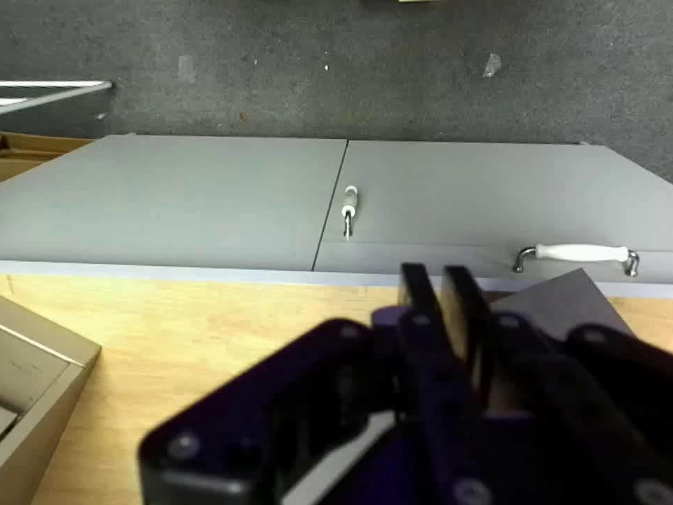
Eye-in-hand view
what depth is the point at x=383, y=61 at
It's 46.3 inches away.
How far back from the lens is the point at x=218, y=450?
It's about 3.4 inches away.
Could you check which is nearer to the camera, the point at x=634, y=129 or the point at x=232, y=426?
The point at x=232, y=426 is in front.
